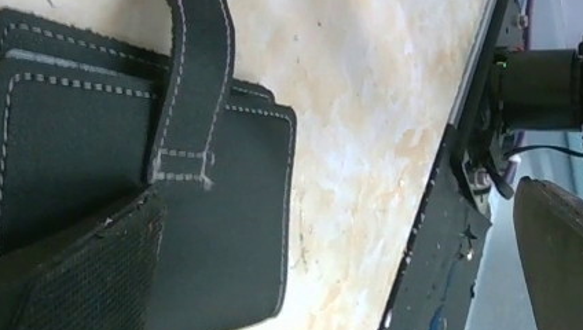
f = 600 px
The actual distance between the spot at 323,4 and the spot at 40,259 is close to 18 centimetres.
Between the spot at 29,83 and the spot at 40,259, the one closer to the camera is the spot at 40,259.
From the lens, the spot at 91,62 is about 15 centimetres away.
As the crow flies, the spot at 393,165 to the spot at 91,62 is 20 centimetres.
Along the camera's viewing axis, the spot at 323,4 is 25 centimetres out.
